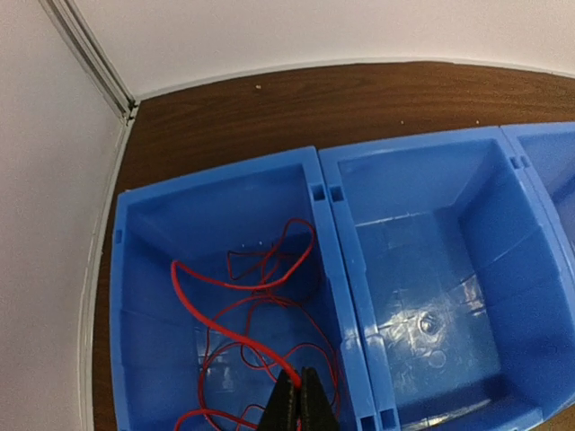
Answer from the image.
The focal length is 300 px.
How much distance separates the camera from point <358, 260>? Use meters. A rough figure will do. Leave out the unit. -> 0.17
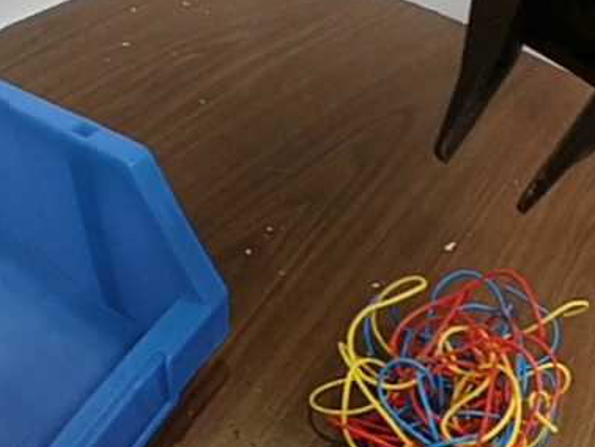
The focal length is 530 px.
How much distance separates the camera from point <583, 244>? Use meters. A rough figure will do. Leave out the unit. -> 0.34
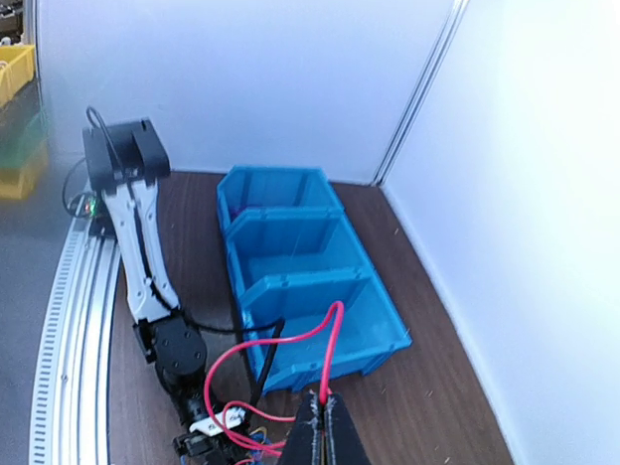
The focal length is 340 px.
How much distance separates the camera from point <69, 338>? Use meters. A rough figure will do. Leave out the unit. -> 0.44
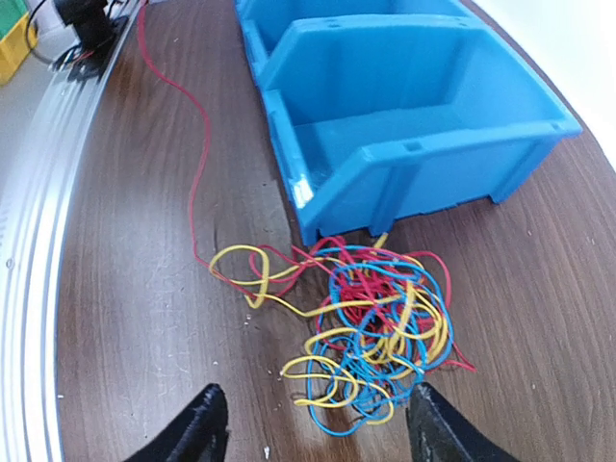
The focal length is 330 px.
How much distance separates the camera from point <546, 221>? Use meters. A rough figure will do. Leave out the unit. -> 0.29
